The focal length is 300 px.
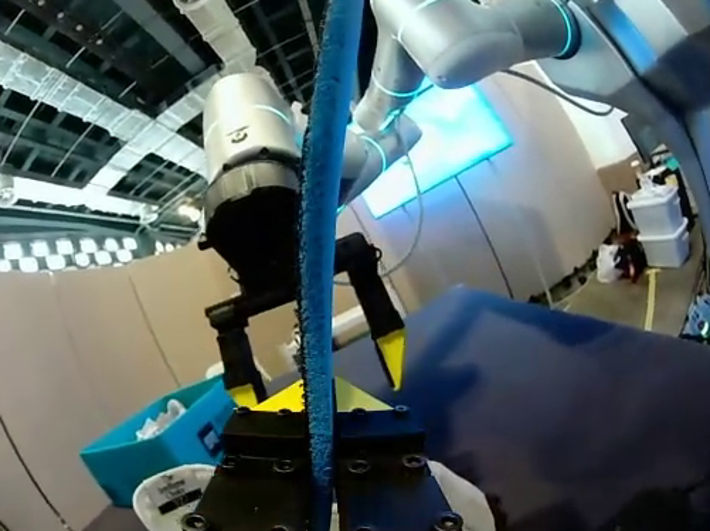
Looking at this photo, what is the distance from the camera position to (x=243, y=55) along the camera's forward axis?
11.107 feet

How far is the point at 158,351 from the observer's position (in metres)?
1.965

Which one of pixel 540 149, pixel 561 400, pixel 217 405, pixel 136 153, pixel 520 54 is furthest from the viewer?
pixel 136 153

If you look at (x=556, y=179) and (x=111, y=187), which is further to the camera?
(x=111, y=187)

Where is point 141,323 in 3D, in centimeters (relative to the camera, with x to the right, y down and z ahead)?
(-170.0, 47.6, 192.6)

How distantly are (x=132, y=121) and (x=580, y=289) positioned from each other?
19.285 feet

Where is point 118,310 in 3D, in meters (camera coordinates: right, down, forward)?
(-1.810, 0.359, 1.766)

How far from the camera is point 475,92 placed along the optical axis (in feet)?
5.067

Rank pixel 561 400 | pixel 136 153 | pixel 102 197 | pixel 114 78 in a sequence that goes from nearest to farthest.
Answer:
pixel 561 400 < pixel 114 78 < pixel 136 153 < pixel 102 197

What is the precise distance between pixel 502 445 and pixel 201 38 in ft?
16.445

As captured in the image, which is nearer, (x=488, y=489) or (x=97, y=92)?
(x=488, y=489)

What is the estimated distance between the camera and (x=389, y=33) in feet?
1.042

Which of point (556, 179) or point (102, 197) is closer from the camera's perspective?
point (556, 179)

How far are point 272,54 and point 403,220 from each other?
4199 mm

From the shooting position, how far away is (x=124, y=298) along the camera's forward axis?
6.133ft

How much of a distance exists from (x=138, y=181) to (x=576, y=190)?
23.357 ft

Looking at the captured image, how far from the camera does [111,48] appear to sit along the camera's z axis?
84.03 inches

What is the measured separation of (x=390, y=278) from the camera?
212.8 cm

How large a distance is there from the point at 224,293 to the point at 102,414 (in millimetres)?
1556

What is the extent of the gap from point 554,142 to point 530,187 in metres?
0.551

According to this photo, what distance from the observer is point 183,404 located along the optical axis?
2.203 ft

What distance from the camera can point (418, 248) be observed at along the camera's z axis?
6.898 feet

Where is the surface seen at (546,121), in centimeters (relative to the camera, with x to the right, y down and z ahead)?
(167.7, -121.4, 196.7)
